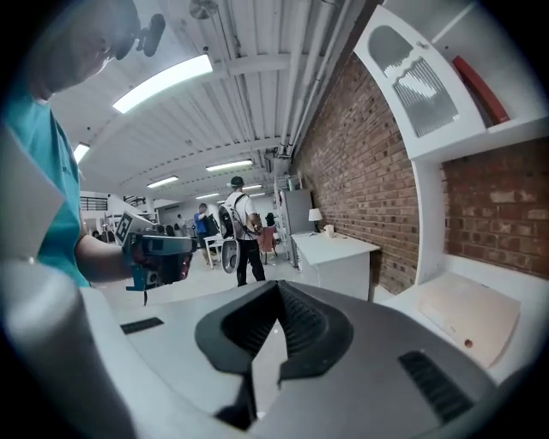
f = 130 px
What's the 3D distance the point at (322, 182) to the point at (163, 165) in m?
=> Approximately 3.97 m
Who's closer to the camera, the point at (270, 102) or the point at (202, 244)?
=> The point at (270, 102)
Please give distance of the point at (270, 102) from the point at (293, 213). Use m.
=> Approximately 1.97 m
Given 6 m, is the point at (163, 165) nearer the camera than that? Yes or no?
=> Yes
The point at (293, 213) is less than 4 m from camera, true? Yes or no?
=> Yes
Measure the straight-line distance from the point at (202, 244) to the point at (294, 191). Use m.
=> Approximately 2.72 m
Depth reading at the point at (176, 172) in m?
=> Approximately 3.02 m
Distance of the point at (322, 182) from the lens in m?
=> Approximately 1.91 m
